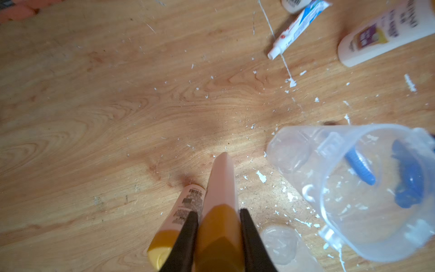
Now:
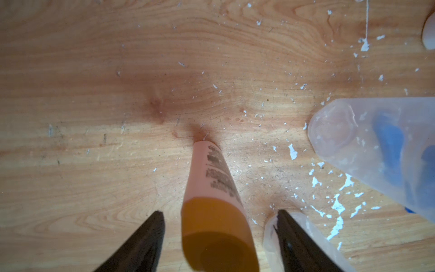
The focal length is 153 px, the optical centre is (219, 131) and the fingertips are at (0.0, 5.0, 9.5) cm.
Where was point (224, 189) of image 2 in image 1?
[181, 222]
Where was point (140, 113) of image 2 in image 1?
[144, 176]
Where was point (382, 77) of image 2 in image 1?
[317, 99]
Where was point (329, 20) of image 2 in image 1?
[257, 77]
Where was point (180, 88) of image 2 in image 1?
[166, 153]
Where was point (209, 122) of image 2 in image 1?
[191, 170]
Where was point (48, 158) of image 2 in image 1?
[96, 219]
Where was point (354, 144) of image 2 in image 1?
[315, 156]
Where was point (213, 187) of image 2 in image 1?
[173, 222]
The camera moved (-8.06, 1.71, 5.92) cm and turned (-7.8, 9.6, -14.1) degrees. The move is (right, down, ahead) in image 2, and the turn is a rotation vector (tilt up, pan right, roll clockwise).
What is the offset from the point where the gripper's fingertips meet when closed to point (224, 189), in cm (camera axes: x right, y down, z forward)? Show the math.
Same point in image 1: (181, 222)
Lens distortion: small
Corrected for the turn = (181, 222) rotated by (7.8, -9.6, 14.1) degrees = (137, 186)
Disparity in x = 137 - 224 = -87 px
Pixels from centre = 137 - 219 = -82 px
Depth = (focal length × move right - pixels from centre × move ahead) / disparity = (153 × (-8.06) - (-82) × 5.92) / (-87) = (-1233.18 - (-485.44)) / (-87) = -747.74 / (-87) = 8.6 cm
Right of the camera ≈ 0.2 cm
Down from the camera ≈ 3.0 cm
From the fingertips = (right, down, depth) - fingertips = (0.2, 3.0, 8.6) - (0.0, 5.0, 9.5) = (0.2, -2.0, -0.9) cm
Between the fingers? no
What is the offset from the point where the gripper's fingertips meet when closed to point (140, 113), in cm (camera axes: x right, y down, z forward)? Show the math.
Same point in image 1: (144, 176)
Lens distortion: small
Corrected for the turn = (144, 176) rotated by (7.8, -9.6, 14.1) degrees = (104, 134)
Disparity in x = 104 - 140 = -36 px
Pixels from centre = 104 - 219 = -115 px
Depth = (focal length × move right - pixels from centre × move ahead) / disparity = (153 × (-8.06) - (-115) × 5.92) / (-36) = (-1233.18 - (-680.8)) / (-36) = -552.38 / (-36) = 15.3 cm
Right of the camera ≈ -8.1 cm
Down from the camera ≈ -1.7 cm
From the fingertips = (right, down, depth) - fingertips = (-8.1, -1.7, 15.3) - (0.0, 5.0, 9.5) = (-8.1, -6.7, 5.8) cm
Between the fingers? no
